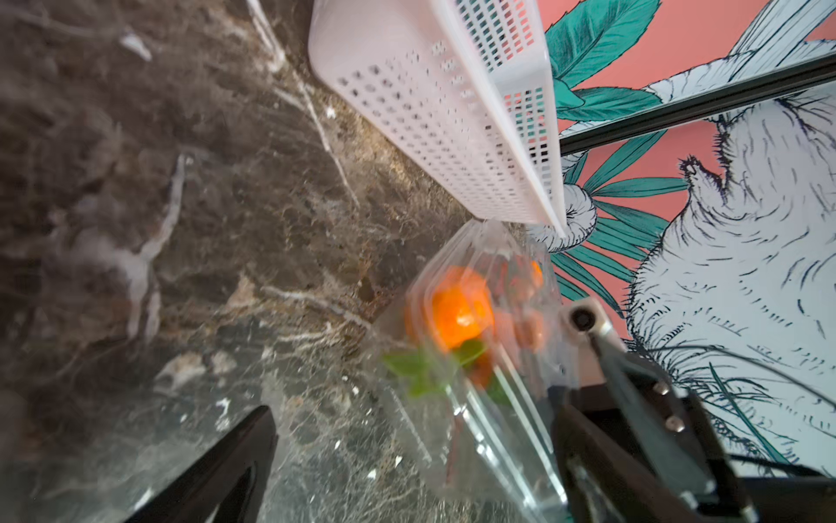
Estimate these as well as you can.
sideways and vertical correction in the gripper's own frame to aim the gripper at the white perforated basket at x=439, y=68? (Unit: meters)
Right: 0.015 meters, up: 0.100 meters.
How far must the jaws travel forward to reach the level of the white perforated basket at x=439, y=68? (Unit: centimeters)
11.2 centimeters.
